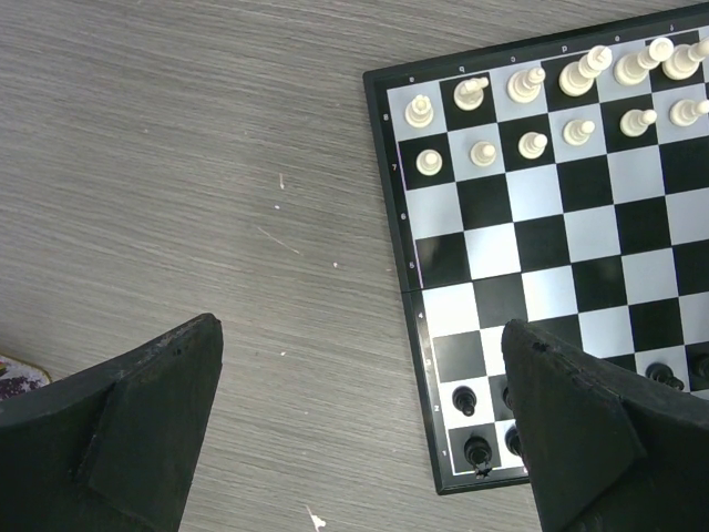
How far are the fingers' ends from the board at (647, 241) (centimeters)? 23.4
